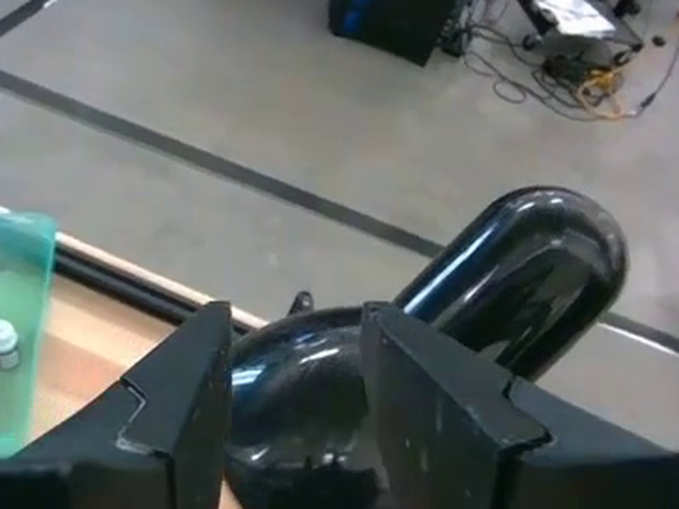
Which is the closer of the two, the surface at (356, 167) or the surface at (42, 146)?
The surface at (42, 146)
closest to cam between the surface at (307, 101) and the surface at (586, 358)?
The surface at (586, 358)
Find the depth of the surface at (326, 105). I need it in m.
2.29 m
